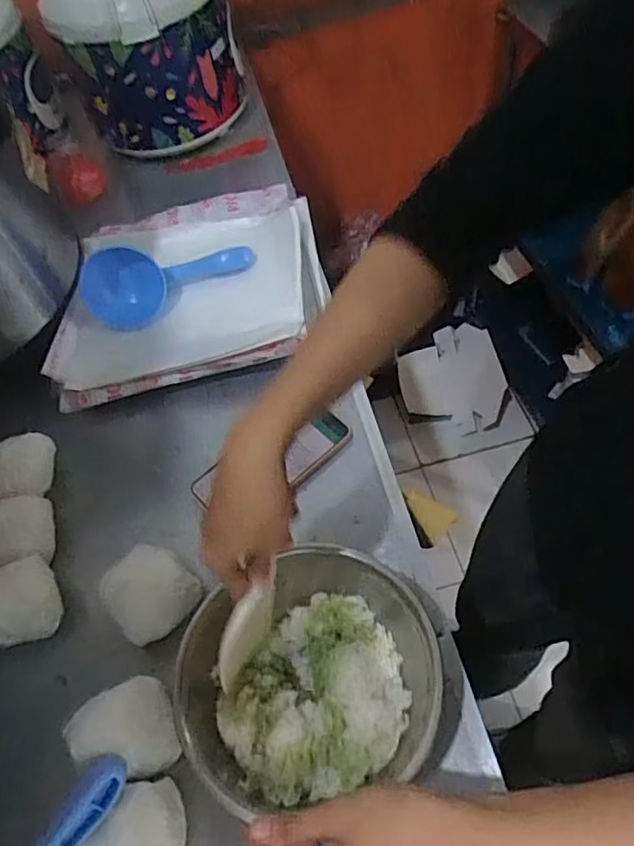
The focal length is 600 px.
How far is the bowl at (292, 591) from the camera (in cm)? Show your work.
Opposite edges: (361, 553), (240, 819)
Physical size: about 22.4 cm
Size in pixels = sqrt((361 - 240)^2 + (819 - 553)^2) = 292 px
Distance from the camera = focal length * physical size / size in pixels = 600 * 22.4 / 292 = 46.0 cm
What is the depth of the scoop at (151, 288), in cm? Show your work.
Opposite edges: (81, 267), (253, 266)
Physical size: about 20.7 cm
Size in pixels = sqrt((253 - 81)^2 + (267 - 266)^2) = 172 px
Distance from the camera = focal length * physical size / size in pixels = 600 * 20.7 / 172 = 72.2 cm
